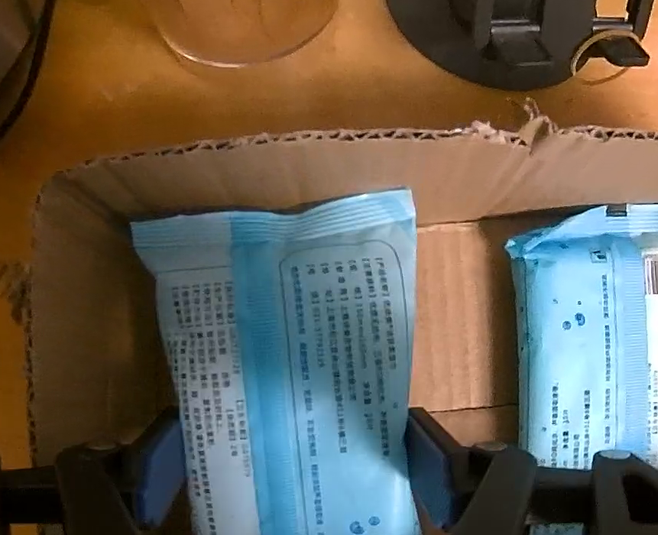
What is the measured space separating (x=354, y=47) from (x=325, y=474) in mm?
157

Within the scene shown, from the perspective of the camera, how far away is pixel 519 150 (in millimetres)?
131

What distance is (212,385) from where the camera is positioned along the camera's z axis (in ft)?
0.421

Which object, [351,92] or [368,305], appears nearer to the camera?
[368,305]

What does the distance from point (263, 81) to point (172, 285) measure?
104mm

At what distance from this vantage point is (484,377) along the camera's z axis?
18.2 cm

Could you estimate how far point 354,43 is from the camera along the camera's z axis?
0.684 ft

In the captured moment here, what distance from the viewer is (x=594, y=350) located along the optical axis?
0.541ft

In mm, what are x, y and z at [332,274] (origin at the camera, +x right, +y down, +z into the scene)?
(1, 2, 133)

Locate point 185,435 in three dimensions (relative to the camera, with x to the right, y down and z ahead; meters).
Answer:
(-0.033, 0.039, 0.125)

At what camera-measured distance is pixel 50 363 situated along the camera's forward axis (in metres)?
0.119

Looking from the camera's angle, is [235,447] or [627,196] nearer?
[235,447]

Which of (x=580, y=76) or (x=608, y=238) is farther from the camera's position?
(x=580, y=76)

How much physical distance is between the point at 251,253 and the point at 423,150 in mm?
47

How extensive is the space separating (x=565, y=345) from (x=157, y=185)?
5.05 inches

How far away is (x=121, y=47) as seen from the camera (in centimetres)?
21.0

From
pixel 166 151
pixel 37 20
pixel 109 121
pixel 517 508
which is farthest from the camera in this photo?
pixel 109 121

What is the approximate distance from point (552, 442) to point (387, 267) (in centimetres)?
8.2

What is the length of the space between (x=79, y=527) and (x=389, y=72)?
0.614ft

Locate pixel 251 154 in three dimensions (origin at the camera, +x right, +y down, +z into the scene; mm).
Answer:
(-17, -25, 125)

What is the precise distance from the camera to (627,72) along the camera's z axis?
207 mm

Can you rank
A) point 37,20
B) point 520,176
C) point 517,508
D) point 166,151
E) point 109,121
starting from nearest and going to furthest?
point 517,508
point 166,151
point 520,176
point 37,20
point 109,121

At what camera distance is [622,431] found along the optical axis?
16.1 cm
